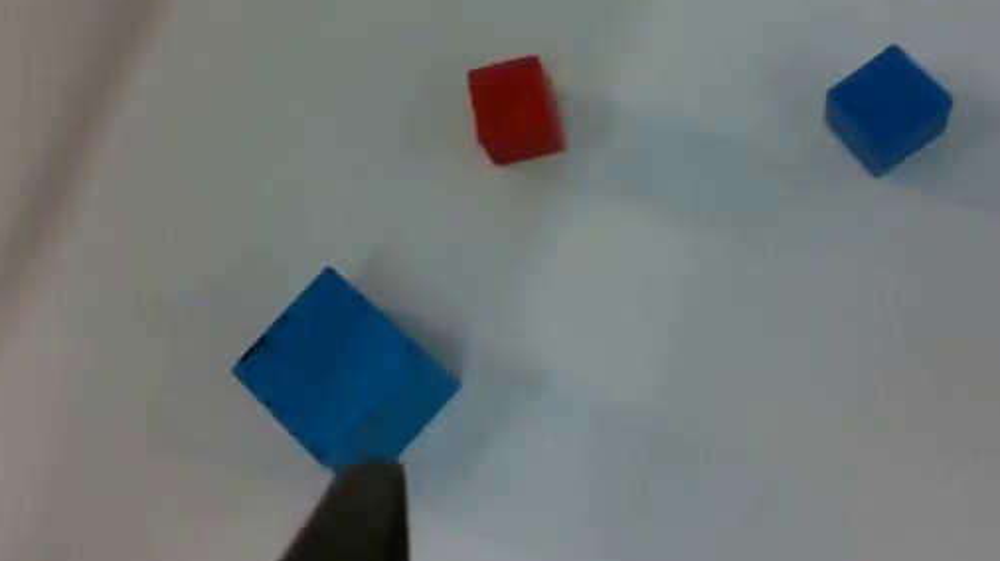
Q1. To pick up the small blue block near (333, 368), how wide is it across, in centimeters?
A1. 6.4 cm

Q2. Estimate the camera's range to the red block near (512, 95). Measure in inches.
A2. 17.4 in

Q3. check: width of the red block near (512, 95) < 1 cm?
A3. no

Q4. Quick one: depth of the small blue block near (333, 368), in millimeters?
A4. 399 mm

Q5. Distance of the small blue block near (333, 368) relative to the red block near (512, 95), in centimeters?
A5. 12.1 cm

